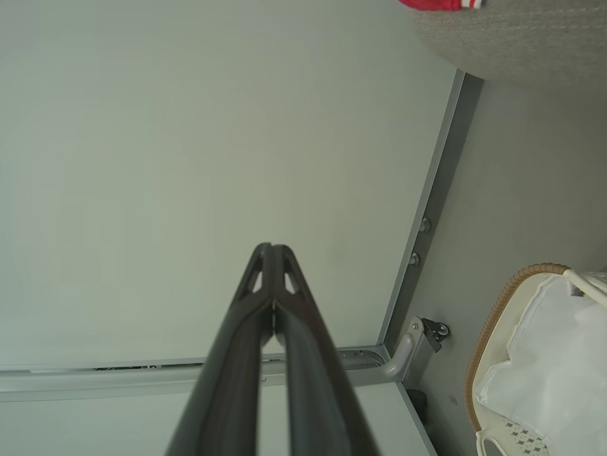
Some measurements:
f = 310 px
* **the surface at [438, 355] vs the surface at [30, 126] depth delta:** 32.3 cm.
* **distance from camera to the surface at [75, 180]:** 55.2 cm.
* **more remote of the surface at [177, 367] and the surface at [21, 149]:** The surface at [177, 367].
